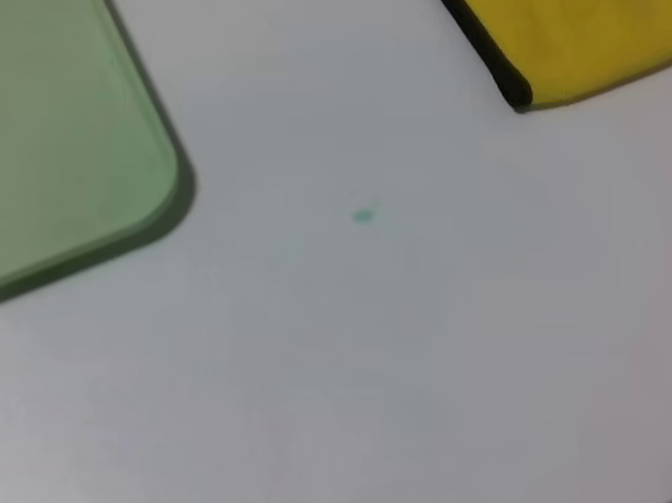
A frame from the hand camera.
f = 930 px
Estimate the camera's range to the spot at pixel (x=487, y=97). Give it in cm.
45.4 cm
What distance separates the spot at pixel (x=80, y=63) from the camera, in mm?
469 mm
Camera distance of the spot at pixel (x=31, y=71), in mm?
467 mm
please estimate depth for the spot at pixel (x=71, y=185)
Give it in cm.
43.2 cm
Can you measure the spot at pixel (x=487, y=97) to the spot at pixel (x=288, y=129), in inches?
3.8 in
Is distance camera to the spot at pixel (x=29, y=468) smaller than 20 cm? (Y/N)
N
